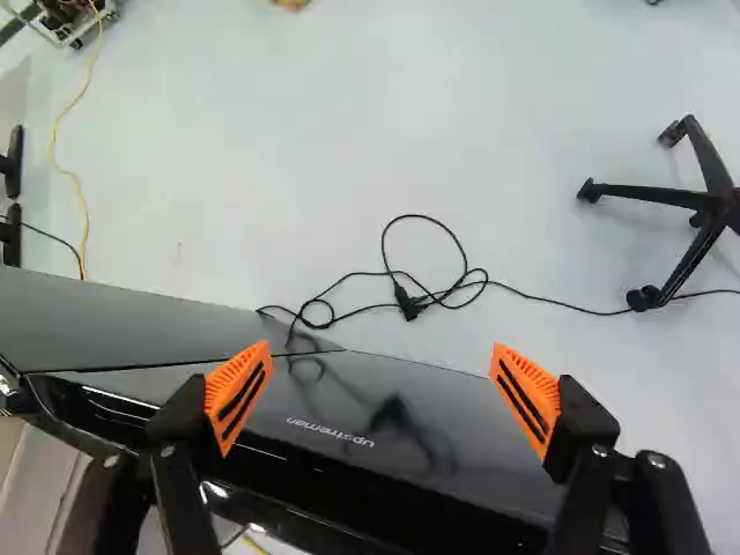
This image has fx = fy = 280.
Q: How far from the camera would you say the spot at (x=456, y=106) is?
[a] 2135mm
[b] 1079mm
[c] 4223mm
[d] 546mm
A: [b]
Q: Nearer to camera: the spot at (x=476, y=267), or the spot at (x=116, y=153)?
[a] the spot at (x=116, y=153)
[b] the spot at (x=476, y=267)
A: [b]
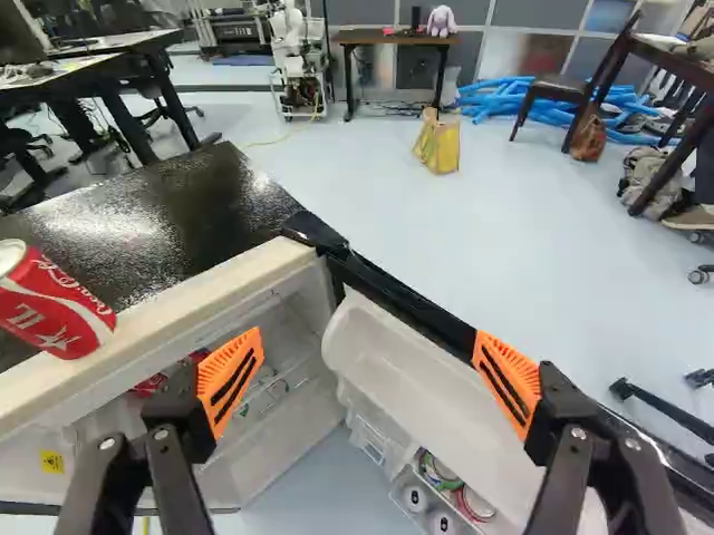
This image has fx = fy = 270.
Q: How far from the camera would you say the spot at (x=601, y=473) is?
[a] 159mm
[b] 103mm
[c] 66mm
A: [b]
Q: Nearer to camera: the spot at (x=601, y=460), or the spot at (x=451, y=236)?
[a] the spot at (x=601, y=460)
[b] the spot at (x=451, y=236)
A: [a]
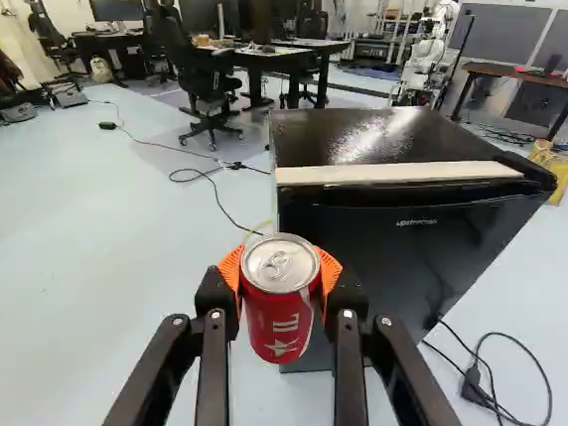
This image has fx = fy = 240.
Q: How far from the camera would you say the spot at (x=389, y=356) is?
[a] 292mm
[b] 109mm
[c] 178mm
[d] 66mm
A: [b]
Q: Nearer to camera: the spot at (x=145, y=101), or the spot at (x=123, y=196)?
[a] the spot at (x=145, y=101)
[b] the spot at (x=123, y=196)
A: [b]
